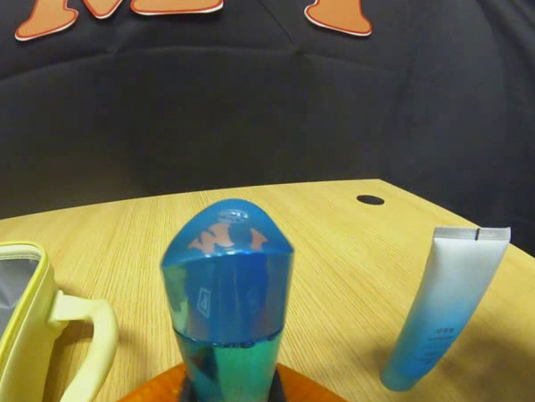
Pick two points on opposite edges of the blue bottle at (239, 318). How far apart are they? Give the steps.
Actual size ~ 3.6 cm
Opposite edges: (170, 309), (282, 324)
Apparent size = sqrt((282 - 170)**2 + (324 - 309)**2) = 113 px
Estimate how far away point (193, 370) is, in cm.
9.8
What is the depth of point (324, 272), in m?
0.29
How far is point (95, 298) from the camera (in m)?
0.27
